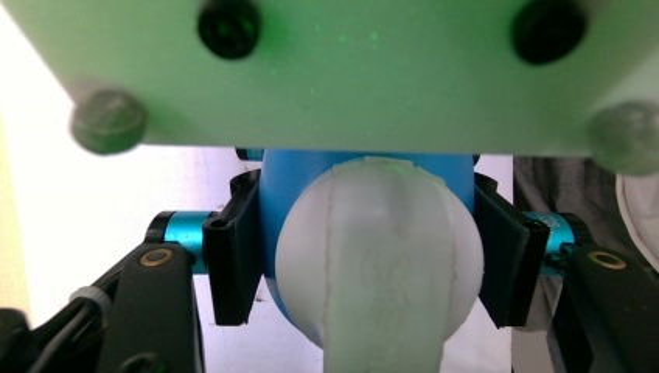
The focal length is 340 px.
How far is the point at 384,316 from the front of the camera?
0.181 ft

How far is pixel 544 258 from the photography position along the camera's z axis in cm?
7.7

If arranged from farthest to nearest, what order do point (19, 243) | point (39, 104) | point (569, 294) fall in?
point (19, 243) > point (39, 104) > point (569, 294)

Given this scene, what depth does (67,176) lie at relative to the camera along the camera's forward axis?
341 mm

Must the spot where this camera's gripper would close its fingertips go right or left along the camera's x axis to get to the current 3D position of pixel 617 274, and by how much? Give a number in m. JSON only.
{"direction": "right", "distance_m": 0.046}

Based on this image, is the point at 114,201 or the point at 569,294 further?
the point at 114,201

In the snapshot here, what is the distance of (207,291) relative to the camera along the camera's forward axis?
1.141 feet

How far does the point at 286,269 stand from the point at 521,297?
0.184ft

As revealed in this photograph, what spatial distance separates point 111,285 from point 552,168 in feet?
1.317

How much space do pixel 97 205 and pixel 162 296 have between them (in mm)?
353

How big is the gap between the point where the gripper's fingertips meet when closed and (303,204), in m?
0.049

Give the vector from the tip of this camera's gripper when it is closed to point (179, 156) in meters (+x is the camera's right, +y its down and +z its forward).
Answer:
(-0.160, -0.038, 0.223)

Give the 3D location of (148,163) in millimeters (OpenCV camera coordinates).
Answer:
(-182, -23, 338)

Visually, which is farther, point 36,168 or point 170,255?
point 36,168

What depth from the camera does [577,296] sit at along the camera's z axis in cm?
6.4

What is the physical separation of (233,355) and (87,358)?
0.335 metres

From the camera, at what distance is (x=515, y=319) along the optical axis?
0.082 m

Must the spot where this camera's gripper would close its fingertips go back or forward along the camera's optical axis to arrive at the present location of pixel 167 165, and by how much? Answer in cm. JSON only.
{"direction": "forward", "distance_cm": 22.4}

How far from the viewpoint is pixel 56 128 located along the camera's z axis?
337mm

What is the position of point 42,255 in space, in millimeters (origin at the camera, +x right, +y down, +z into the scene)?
(-301, 72, 350)

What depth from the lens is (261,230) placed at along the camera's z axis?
3.60 inches

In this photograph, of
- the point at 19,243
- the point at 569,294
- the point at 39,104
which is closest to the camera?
the point at 569,294

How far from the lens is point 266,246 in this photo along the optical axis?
9.0 cm

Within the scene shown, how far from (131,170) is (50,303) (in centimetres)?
17.2

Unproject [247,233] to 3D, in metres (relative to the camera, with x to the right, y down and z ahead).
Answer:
(-0.020, 0.012, 0.084)

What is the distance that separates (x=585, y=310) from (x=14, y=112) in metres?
0.465

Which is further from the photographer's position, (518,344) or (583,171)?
(518,344)
